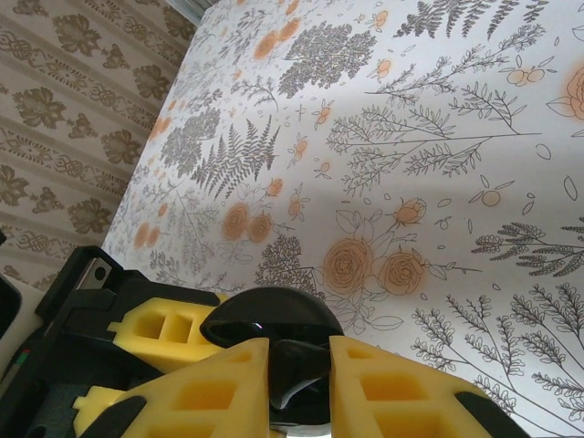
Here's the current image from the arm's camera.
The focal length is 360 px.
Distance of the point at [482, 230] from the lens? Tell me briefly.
About 7.5 in.
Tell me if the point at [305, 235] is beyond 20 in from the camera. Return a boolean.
False
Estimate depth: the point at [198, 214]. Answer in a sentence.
I'd estimate 16.2 in.
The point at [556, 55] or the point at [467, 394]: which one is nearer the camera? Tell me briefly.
The point at [467, 394].
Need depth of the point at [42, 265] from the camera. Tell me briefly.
Maybe 24.1 in.
